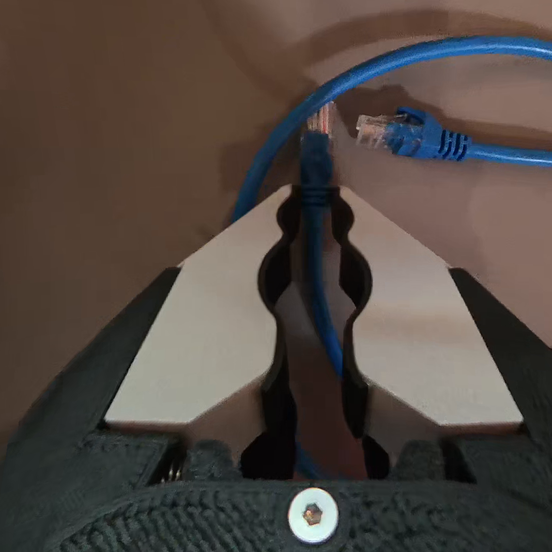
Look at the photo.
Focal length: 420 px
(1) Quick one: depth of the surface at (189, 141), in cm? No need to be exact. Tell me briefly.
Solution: From where the picture was taken, the surface at (189, 141) is about 16 centimeters away.
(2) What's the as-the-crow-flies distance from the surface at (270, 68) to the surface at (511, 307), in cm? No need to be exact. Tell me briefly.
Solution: The distance of the surface at (270, 68) from the surface at (511, 307) is about 13 centimeters.
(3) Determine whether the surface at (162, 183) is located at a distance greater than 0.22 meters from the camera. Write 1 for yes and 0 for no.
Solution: 0
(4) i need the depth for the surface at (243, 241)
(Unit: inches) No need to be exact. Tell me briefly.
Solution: Along the camera's viewing axis, the surface at (243, 241) is 4 inches out.
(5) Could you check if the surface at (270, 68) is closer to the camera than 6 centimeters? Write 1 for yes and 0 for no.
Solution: 0
